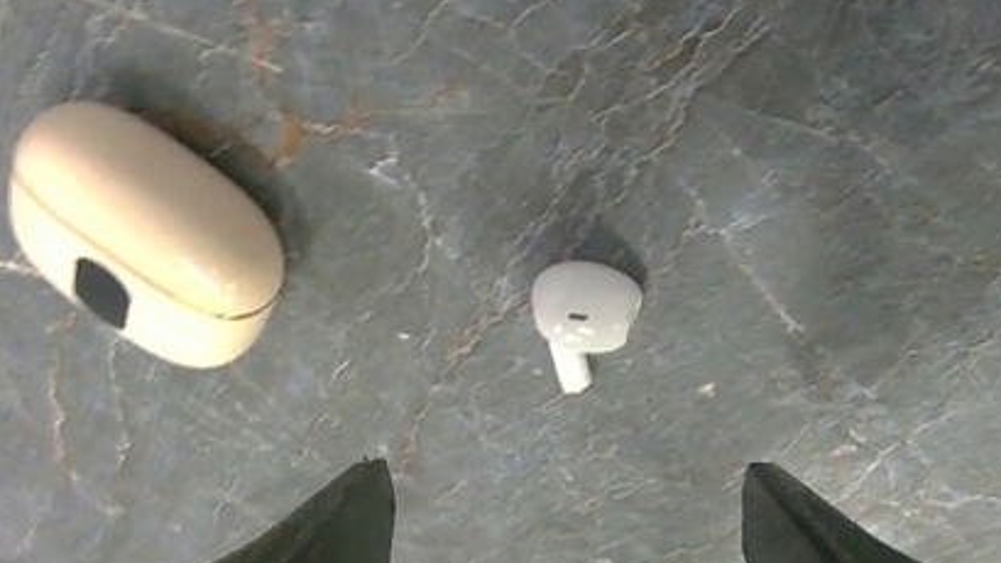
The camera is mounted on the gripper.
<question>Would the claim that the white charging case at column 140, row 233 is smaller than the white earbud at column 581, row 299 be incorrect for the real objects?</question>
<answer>yes</answer>
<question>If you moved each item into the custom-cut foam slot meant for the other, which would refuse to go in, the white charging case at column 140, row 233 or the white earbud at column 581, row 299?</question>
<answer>the white charging case</answer>
